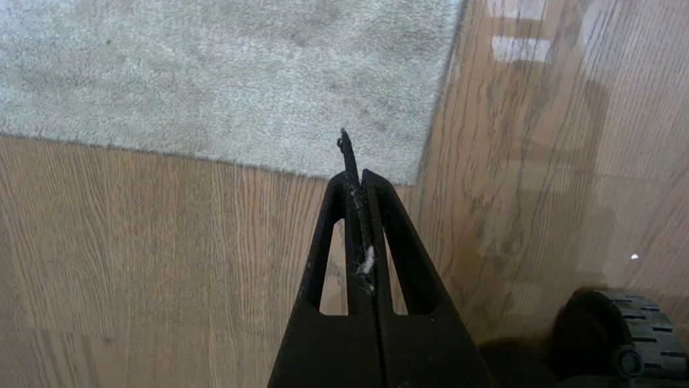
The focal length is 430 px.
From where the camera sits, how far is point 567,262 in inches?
21.08

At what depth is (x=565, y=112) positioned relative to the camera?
464mm

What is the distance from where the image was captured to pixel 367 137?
44.6 centimetres

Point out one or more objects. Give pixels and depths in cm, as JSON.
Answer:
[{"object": "wheel", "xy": [626, 331], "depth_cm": 44.5}]

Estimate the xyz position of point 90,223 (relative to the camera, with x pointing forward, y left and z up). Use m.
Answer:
(0.508, 0.316, -0.037)

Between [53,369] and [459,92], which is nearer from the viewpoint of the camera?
[459,92]

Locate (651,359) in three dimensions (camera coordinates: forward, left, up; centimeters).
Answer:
(42.0, -29.6, -16.0)

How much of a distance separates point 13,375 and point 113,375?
0.536 ft

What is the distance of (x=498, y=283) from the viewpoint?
0.547 metres

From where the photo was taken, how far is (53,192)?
19.39 inches

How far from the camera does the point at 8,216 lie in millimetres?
509

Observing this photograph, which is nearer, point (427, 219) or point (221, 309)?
point (427, 219)

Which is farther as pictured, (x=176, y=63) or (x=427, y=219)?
(x=427, y=219)

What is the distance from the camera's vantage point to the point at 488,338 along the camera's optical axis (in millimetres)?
581

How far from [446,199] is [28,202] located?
0.507 meters

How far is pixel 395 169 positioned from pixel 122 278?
0.380m

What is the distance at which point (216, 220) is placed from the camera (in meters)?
0.505

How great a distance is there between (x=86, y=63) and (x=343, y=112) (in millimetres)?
268
